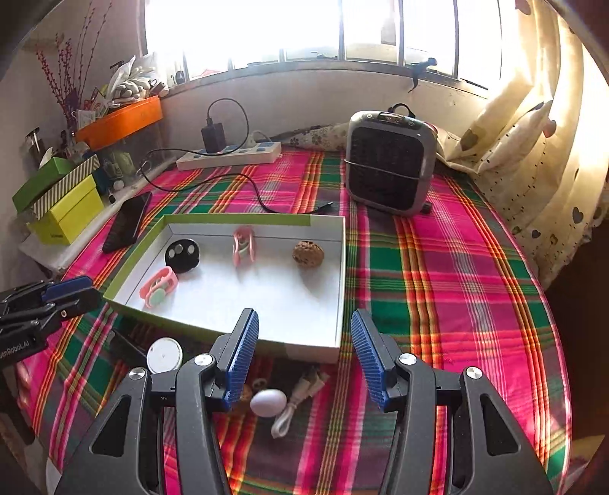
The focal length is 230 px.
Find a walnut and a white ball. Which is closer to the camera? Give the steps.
Walnut: pixel (307, 253), depth: about 22.8 cm
White ball: pixel (267, 403), depth: about 13.2 cm
Compare the depths: 13.2 < 22.8
Closer to the camera: white ball
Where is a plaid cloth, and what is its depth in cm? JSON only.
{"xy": [445, 281], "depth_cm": 21.8}
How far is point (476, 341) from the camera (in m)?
0.164
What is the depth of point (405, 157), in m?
0.240
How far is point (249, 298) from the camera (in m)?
0.218
